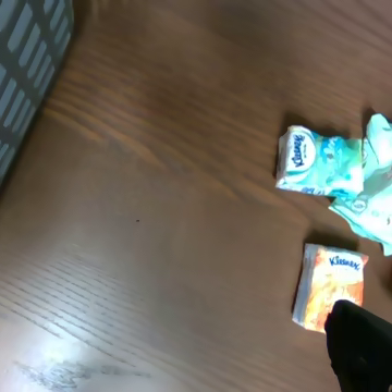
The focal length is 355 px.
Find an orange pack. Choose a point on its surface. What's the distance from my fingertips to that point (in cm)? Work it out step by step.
Where the fingertips would meet: at (150, 321), depth ≈ 9.5 cm
Orange pack: at (332, 285), depth ≈ 30.4 cm
Ahead = object depth − fingertip depth = 30.4 − 9.5 = 20.9 cm
Right of the fingertips ≈ 15.6 cm
Down from the fingertips ≈ 4.4 cm
Total distance = √(ahead² + right² + down²) = √(20.9² + 15.6² + 4.4²) = 26.4 cm
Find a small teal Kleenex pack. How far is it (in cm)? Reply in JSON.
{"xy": [313, 162], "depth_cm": 30.3}
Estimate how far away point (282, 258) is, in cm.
33.7
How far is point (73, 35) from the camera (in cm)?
33.6
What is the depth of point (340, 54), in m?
0.35
